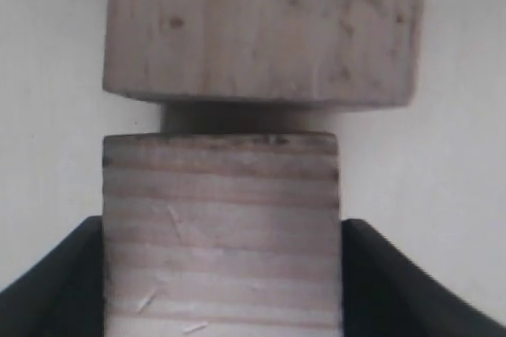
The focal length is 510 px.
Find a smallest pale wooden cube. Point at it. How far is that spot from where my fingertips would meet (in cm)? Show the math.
Where the fingertips would meet: pixel (220, 249), depth ≈ 12.0 cm
Smallest pale wooden cube: pixel (221, 226), depth ≈ 10.2 cm
Forward = object depth − fingertip depth = 10.2 − 12.0 = -1.8 cm
Right of the fingertips ≈ 0.0 cm
Down from the fingertips ≈ -0.9 cm
Straight-line distance = √(forward² + right² + down²) = √((-1.8)² + 0.0² + (-0.9)²) = 2.0 cm
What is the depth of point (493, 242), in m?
0.156
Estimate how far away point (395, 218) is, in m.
0.157
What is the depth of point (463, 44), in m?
0.156
